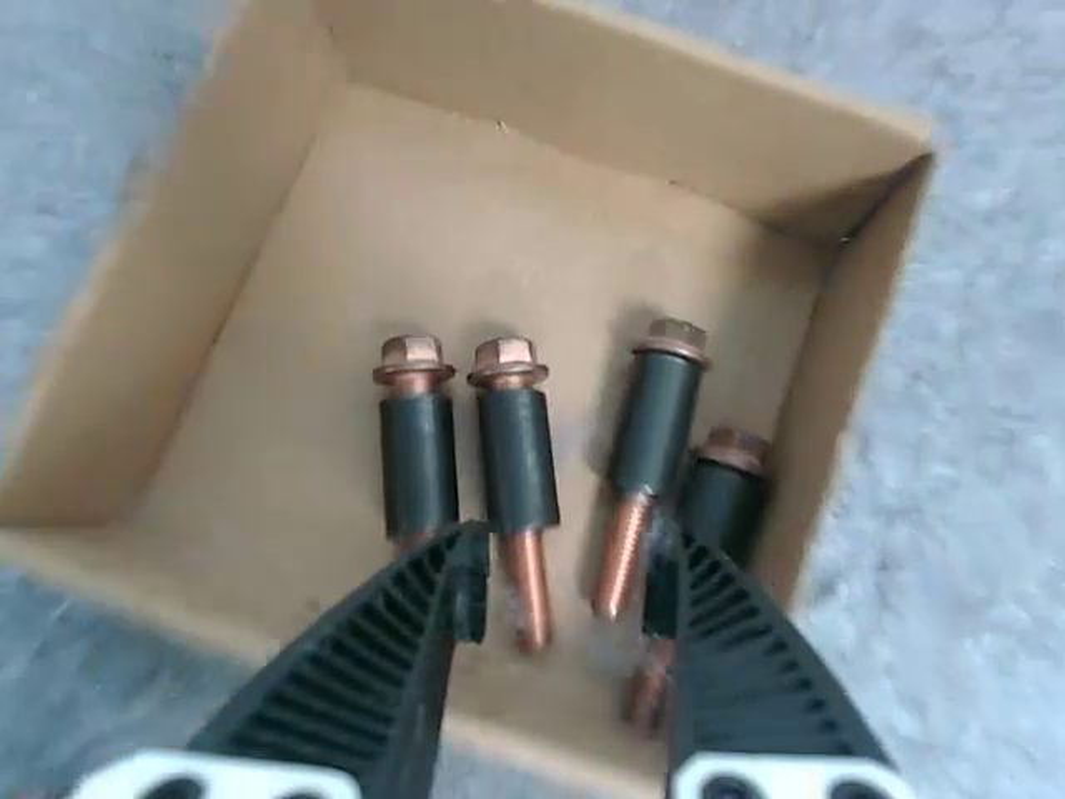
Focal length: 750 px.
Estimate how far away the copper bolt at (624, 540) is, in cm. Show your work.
Physical size: about 3.1 cm
Edge pixels: (603, 618), (638, 493)
Apparent size = sqrt((638 - 603)^2 + (618 - 493)^2) = 130 px
Depth = focal length * physical size / apparent size = 750 * 3.1 / 130 = 17.9 cm
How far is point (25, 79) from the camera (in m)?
0.214
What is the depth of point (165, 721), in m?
0.182
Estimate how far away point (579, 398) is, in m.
0.196
